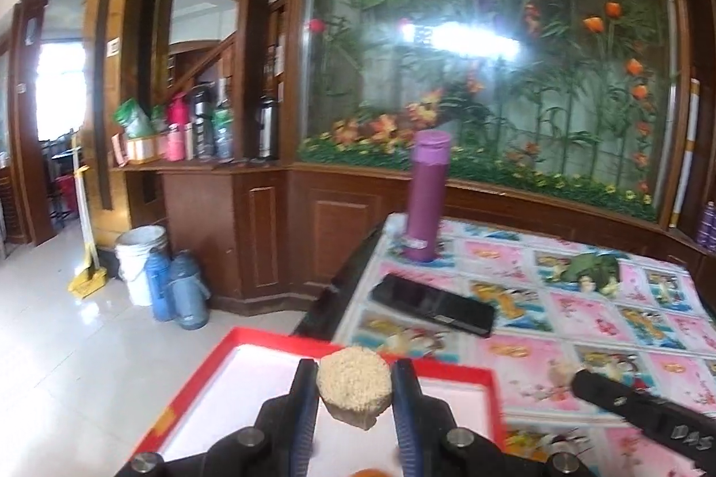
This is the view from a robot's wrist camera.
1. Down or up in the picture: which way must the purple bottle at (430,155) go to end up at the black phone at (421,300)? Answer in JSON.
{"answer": "down"}
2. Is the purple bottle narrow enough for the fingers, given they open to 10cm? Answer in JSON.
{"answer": true}
